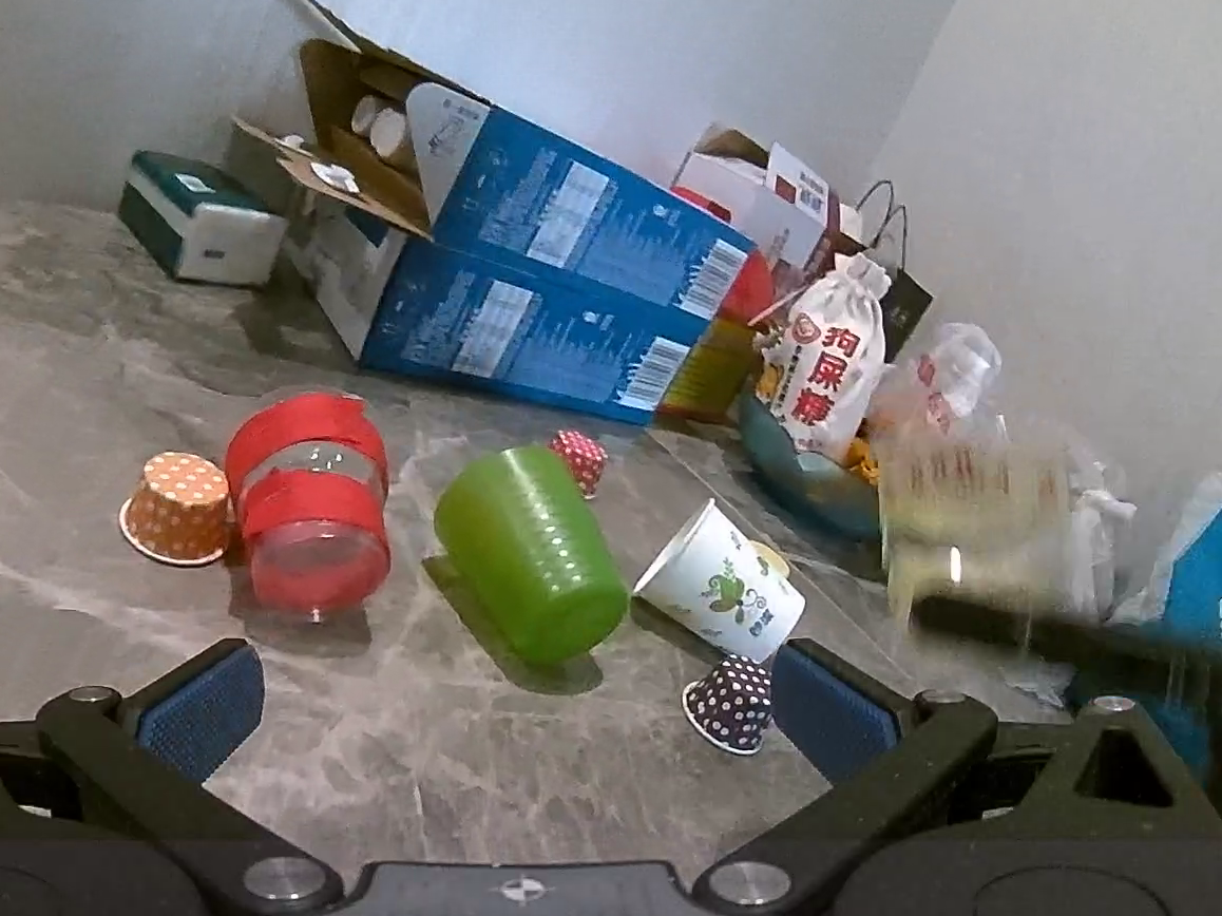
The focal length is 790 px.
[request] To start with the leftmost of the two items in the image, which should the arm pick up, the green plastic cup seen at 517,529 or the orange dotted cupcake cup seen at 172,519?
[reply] the orange dotted cupcake cup
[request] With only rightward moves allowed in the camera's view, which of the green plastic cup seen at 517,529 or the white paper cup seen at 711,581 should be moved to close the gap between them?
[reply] the green plastic cup
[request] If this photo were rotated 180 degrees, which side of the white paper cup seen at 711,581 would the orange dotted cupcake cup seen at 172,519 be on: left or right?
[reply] right
